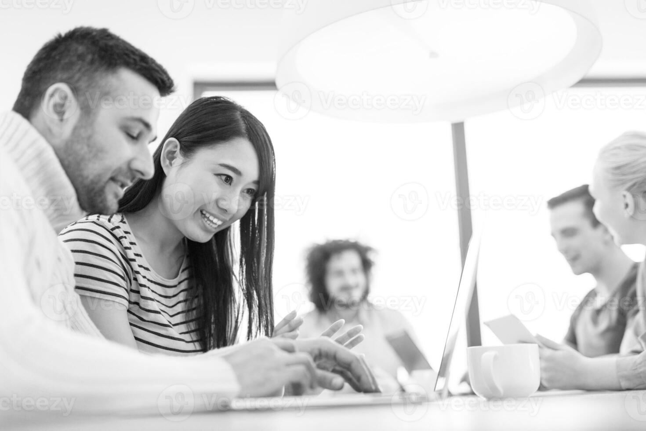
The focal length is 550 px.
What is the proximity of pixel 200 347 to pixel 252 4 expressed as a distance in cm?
168

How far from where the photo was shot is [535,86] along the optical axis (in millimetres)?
720

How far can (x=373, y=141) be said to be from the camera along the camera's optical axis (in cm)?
235

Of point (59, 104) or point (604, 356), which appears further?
point (604, 356)

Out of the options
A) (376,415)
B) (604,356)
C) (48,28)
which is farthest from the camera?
(48,28)

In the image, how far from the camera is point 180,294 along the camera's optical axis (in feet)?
3.04

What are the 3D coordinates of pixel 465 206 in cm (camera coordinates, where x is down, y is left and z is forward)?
(-4, -62, 238)

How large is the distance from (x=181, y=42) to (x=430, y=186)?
119 cm

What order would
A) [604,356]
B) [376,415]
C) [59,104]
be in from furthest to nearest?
[604,356], [59,104], [376,415]

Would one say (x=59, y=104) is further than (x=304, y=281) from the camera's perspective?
No

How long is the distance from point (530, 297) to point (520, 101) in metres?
1.74

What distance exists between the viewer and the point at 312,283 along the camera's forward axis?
2385 mm

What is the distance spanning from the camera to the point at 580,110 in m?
2.42

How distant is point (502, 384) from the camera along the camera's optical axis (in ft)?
2.37

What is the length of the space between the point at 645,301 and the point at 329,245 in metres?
1.31

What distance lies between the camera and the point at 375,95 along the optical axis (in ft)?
2.47

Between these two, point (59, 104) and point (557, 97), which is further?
point (557, 97)

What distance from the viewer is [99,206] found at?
0.73m

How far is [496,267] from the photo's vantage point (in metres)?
2.32

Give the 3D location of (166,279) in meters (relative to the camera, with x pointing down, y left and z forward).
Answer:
(0.11, 0.26, 0.90)

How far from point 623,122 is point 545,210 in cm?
65

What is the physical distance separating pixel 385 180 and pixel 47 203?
5.83 ft

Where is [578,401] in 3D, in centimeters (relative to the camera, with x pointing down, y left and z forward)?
(23, -31, 67)
